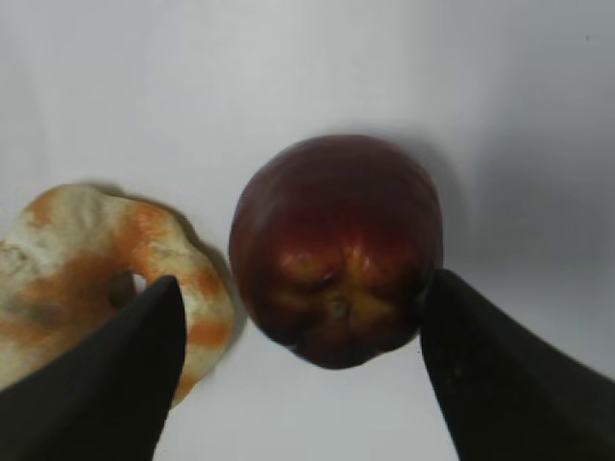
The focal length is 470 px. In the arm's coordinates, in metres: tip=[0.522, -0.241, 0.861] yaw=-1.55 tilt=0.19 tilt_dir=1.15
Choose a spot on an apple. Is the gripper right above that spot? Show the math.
Apple: at (336, 249)
Spot straight below the gripper: (306, 306)
Offset right in the image: about 0.007 m
Offset up in the image: about 0.016 m
Image right, in the arm's axes = (cos(yaw), sin(yaw)) = (cos(-1.55), sin(-1.55)) = (0.021, -1.000)
Image up, in the arm's axes = (-sin(yaw), cos(yaw)) = (1.000, 0.021)
Move = offset right * image right + offset up * image up = 0.007 * (0.021, -1.000) + 0.016 * (1.000, 0.021) = (0.016, -0.007) m
Goal = tip + move = (0.522, -0.241) + (0.016, -0.007) = (0.538, -0.248) m
Length of the move = sqrt(0.016^2 + (-0.007)^2) = 0.017 m
Lined up (within 0.02 m)? 0.017 < 0.02, so yes
